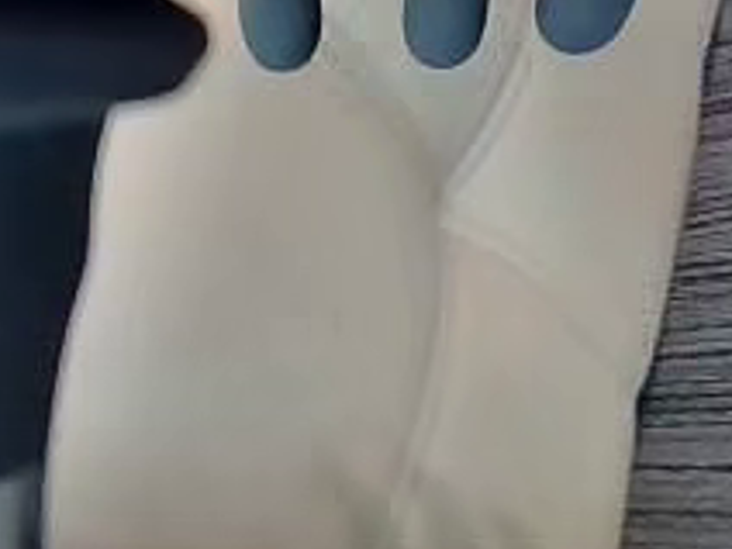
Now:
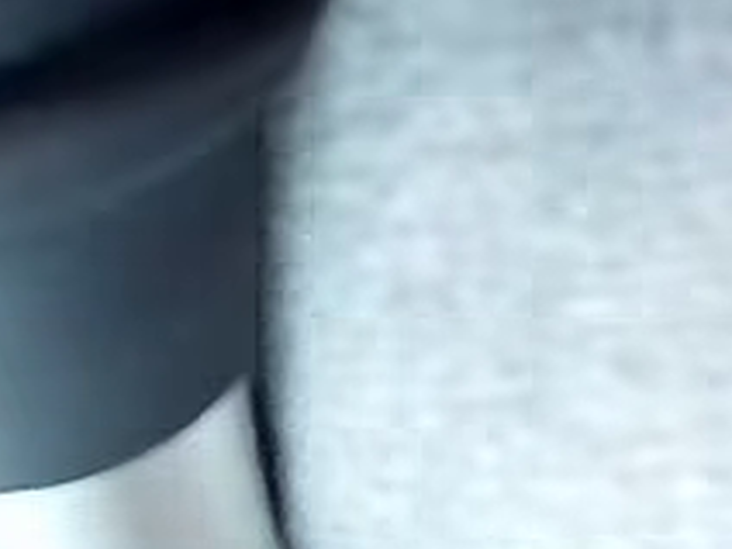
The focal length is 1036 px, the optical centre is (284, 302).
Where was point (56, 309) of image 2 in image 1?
moved
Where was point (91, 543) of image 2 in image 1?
moved
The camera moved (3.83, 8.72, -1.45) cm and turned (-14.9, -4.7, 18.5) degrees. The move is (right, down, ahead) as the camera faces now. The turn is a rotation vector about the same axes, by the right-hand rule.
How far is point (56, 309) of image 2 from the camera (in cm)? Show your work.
Same point in image 1: it moved, so can't triangulate
Depth ≈ 8.0 cm
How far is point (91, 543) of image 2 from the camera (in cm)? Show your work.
Same point in image 1: it moved, so can't triangulate
Depth ≈ 8.7 cm
